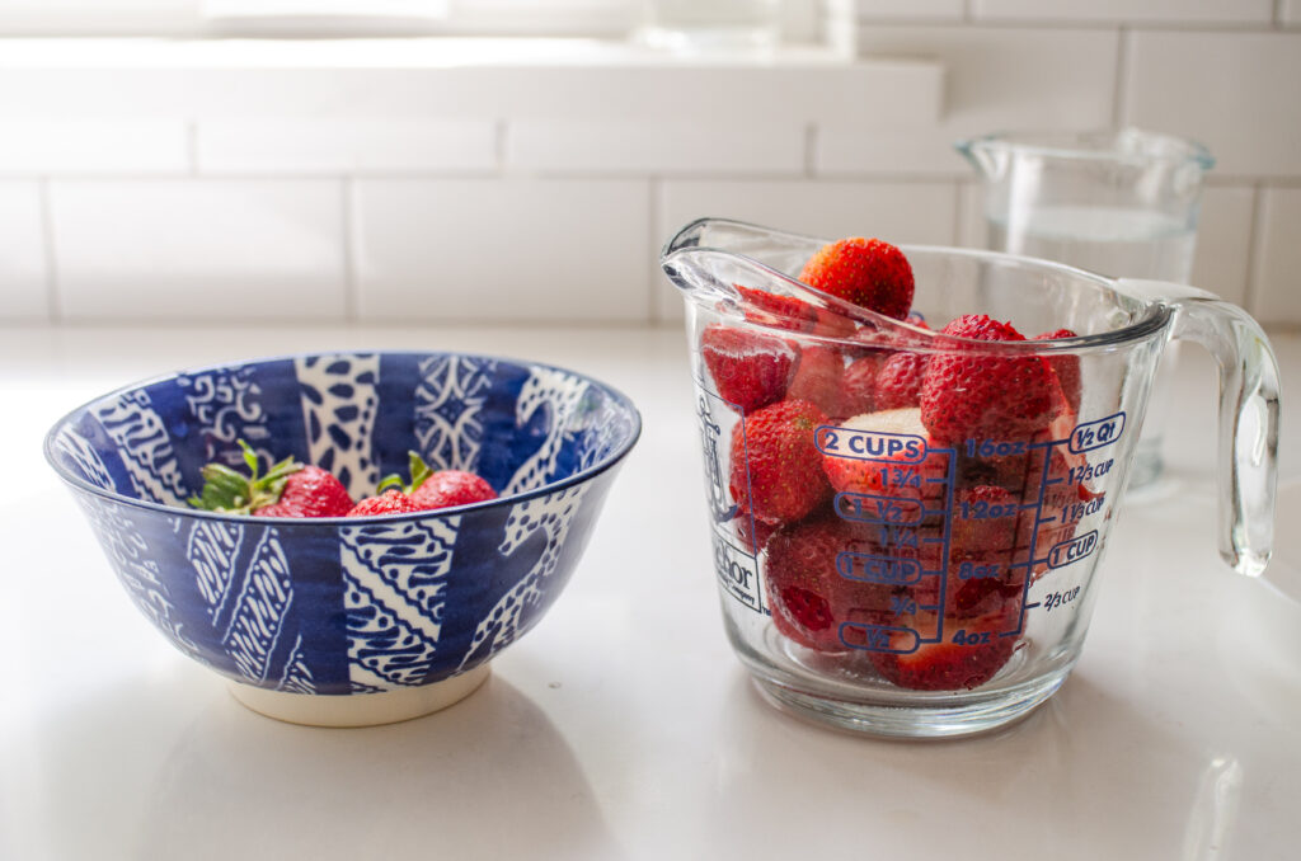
<question>What's the length of the vector from the strawberry at (271, 489) to the surface at (679, 635) in metres?</question>
<answer>roughly 0.129 m</answer>
<question>Estimate depth: the blue and white patterned bowl at (347, 572). In metres, please.</question>
<answer>roughly 0.495 m</answer>
<question>Camera-to-surface at (679, 635) range in metres?</question>
<answer>roughly 0.606 m</answer>
<question>the depth at the glass measuring cup at (921, 499) in metres?</question>
<answer>roughly 0.505 m</answer>
<question>Looking at this photo, is the surface at (205, 436) or the surface at (839, 705) farther from where the picture was taken?</question>
<answer>the surface at (205, 436)</answer>
